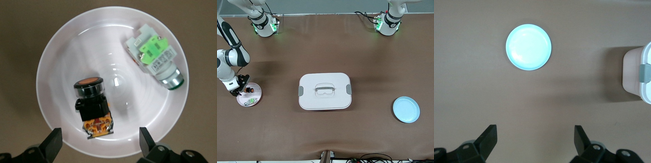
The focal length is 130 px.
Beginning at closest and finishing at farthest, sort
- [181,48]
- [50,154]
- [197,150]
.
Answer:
[50,154]
[181,48]
[197,150]

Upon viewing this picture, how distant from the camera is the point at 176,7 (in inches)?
6.55

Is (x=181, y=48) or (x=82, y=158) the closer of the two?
(x=181, y=48)

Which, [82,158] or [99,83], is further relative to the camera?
[82,158]

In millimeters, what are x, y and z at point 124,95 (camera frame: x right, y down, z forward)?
(21, 18, 175)

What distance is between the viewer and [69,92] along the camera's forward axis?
0.17m

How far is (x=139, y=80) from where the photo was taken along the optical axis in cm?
17.3

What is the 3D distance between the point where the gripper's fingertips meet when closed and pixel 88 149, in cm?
3.4

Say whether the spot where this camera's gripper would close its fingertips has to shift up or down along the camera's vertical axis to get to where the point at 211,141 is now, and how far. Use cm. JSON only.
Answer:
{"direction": "down", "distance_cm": 3.6}

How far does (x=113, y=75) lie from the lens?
169 mm

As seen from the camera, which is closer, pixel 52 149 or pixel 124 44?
pixel 52 149

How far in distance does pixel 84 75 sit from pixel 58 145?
0.273 ft

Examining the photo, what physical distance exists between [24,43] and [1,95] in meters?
0.07

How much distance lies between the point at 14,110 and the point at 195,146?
0.889ft

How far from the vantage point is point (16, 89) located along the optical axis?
0.16m

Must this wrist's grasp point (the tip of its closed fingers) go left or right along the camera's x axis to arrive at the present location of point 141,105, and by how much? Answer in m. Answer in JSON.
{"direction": "right", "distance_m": 0.055}

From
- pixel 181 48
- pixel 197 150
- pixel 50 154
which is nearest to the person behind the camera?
pixel 50 154

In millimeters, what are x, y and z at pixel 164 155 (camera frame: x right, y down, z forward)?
(40, 54, 96)

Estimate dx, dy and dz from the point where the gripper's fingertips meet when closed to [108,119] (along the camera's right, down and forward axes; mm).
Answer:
(10, -17, -11)

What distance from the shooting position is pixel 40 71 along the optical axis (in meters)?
0.15

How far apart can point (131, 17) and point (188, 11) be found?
0.08 m

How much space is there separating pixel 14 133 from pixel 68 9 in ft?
0.56

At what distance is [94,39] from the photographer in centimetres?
15.7

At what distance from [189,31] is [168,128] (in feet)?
0.43

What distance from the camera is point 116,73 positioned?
0.17m

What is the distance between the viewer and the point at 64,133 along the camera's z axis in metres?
0.17

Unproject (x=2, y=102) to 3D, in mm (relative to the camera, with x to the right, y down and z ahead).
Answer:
(-134, 25, 163)
